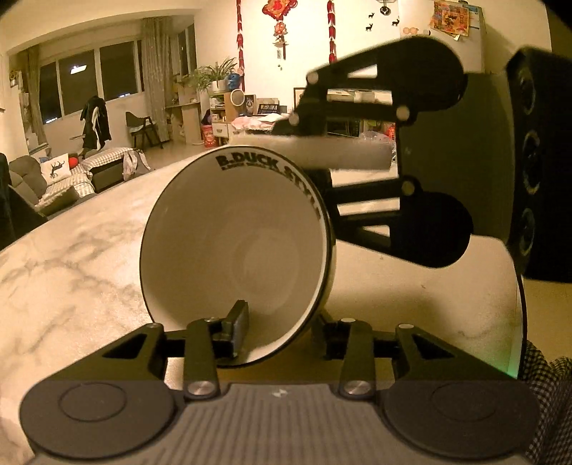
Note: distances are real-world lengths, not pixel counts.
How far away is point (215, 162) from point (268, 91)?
4039 millimetres

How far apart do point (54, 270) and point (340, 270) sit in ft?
1.113

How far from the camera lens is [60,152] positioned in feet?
11.996

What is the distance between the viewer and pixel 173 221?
0.164 meters

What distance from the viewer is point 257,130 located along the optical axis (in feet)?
10.856

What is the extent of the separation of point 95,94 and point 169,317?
20.684ft

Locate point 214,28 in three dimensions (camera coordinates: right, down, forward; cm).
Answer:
(-119.2, -405.6, 355.4)

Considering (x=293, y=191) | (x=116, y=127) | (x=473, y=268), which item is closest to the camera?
(x=293, y=191)

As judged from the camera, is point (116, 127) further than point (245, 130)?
Yes

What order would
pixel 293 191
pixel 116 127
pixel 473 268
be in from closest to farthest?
pixel 293 191 → pixel 473 268 → pixel 116 127

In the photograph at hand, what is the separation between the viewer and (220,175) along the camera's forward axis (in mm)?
162

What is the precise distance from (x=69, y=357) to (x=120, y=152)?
3.774 meters

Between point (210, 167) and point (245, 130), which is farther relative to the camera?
point (245, 130)

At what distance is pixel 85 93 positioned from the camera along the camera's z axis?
3.747 meters

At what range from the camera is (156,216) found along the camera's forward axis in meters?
0.159

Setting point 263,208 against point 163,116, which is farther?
point 163,116

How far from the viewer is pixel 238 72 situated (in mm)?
3696

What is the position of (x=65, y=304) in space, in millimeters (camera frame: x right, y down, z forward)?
(-218, 55, 205)

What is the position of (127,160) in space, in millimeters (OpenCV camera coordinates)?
(-1997, -1170, 2987)

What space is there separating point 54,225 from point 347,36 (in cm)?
328.0

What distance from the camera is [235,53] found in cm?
355.6

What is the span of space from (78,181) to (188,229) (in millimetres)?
2819

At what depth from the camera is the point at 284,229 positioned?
0.535ft
